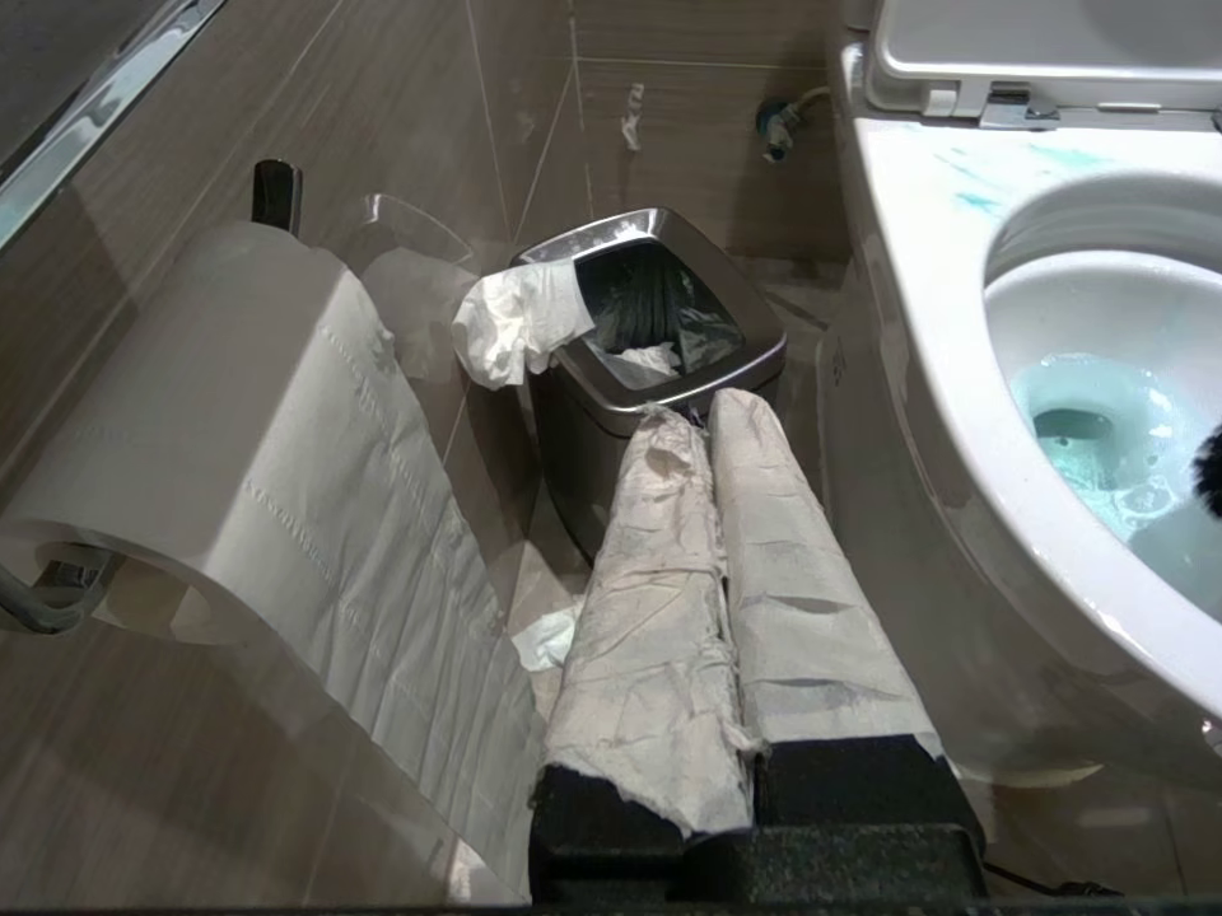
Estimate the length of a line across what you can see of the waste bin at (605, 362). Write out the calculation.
Real size ≈ 22.2 cm
Endpoints: (536, 423), (727, 257)
Size in the image = √((727 - 536)² + (423 - 257)²) = 253 px
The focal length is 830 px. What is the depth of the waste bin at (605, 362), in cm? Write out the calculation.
Depth = focal length × real size / size in the image = 830 × 22.2 / 253 = 72.8 cm
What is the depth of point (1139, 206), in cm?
59.9
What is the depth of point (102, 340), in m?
0.283
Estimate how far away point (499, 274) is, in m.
0.703
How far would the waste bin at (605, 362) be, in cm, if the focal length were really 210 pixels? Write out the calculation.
Depth = focal length × real size / size in the image = 210 × 22.2 / 253 = 18.4 cm
